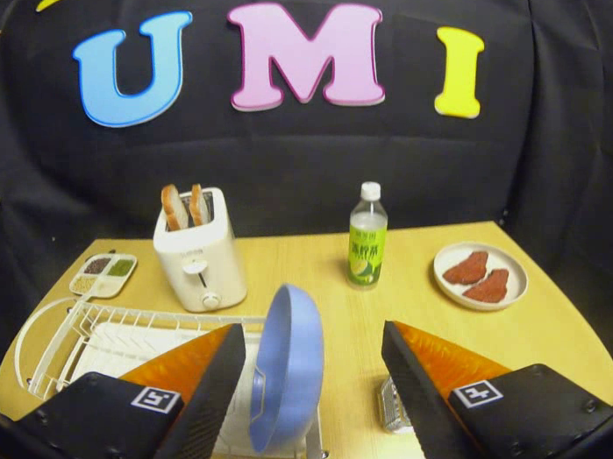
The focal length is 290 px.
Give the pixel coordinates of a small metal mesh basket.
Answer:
(390, 406)

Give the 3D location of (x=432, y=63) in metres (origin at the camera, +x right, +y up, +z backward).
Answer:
(0.295, 0.444, -0.518)

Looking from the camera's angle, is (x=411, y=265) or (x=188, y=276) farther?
(x=411, y=265)

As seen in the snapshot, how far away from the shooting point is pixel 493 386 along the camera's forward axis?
63 millimetres

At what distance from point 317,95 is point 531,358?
68.2 cm

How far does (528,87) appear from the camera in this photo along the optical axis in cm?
56.9

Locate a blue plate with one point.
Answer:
[288, 366]

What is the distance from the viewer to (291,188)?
2.157ft

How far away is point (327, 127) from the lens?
585 millimetres

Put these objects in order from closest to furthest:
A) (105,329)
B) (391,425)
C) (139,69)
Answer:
1. (391,425)
2. (105,329)
3. (139,69)

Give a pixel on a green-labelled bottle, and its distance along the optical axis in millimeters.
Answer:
(367, 239), 424 millimeters

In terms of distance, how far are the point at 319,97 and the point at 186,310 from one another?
1.760 ft

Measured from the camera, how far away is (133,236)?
0.68 meters

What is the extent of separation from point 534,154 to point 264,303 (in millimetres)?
920

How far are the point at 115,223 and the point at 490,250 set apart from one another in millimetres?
913

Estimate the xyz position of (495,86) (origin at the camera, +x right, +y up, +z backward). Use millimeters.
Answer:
(513, 442, -562)

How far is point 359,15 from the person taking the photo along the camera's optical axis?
0.43 meters

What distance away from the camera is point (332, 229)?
0.74 metres

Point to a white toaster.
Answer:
(198, 257)

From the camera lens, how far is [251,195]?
2.143ft

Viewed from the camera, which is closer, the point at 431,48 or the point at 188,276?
the point at 188,276

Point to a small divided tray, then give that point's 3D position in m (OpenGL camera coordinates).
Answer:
(104, 273), at (-0.419, -0.111, -0.485)

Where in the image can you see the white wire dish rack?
[97, 327]
